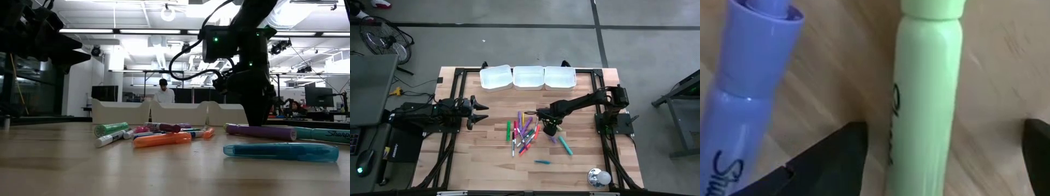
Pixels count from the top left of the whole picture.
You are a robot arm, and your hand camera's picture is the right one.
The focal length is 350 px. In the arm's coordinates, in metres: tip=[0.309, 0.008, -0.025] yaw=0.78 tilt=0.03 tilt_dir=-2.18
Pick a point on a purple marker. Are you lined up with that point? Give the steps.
Purple marker: pixel (742, 96)
Spot straight below the gripper: (945, 134)
Error right in the image ≈ -0.049 m
Error up in the image ≈ 0.023 m
Image right, in the arm's axes = (cos(yaw), sin(yaw)) = (cos(0.78), sin(0.78)) = (0.711, 0.703)
Image up, in the arm's axes = (-sin(yaw), cos(yaw)) = (-0.703, 0.711)
Move = error right * image right + error up * image up = -0.049 * (0.711, 0.703) + 0.023 * (-0.703, 0.711) = (-0.051, -0.018) m
Target = tip + move = (0.309, 0.008) + (-0.051, -0.018) = (0.258, -0.010) m
Distance to move = sqrt((-0.051)^2 + (-0.018)^2) = 0.054 m
Lined up (within 0.02 m)? 0.054 >= 0.02, so no
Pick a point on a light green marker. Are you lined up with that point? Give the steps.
Light green marker: pixel (923, 74)
Spot straight below the gripper: (945, 134)
Error right in the image ≈ -0.007 m
Error up in the image ≈ 0.030 m
Image right, in the arm's axes = (cos(yaw), sin(yaw)) = (cos(0.78), sin(0.78)) = (0.711, 0.703)
Image up, in the arm's axes = (-sin(yaw), cos(yaw)) = (-0.703, 0.711)
Move = error right * image right + error up * image up = -0.007 * (0.711, 0.703) + 0.030 * (-0.703, 0.711) = (-0.026, 0.016) m
Target = tip + move = (0.309, 0.008) + (-0.026, 0.016) = (0.283, 0.024) m
Distance to move = sqrt((-0.026)^2 + 0.016^2) = 0.031 m
Lined up (within 0.02 m)? 0.031 >= 0.02, so no
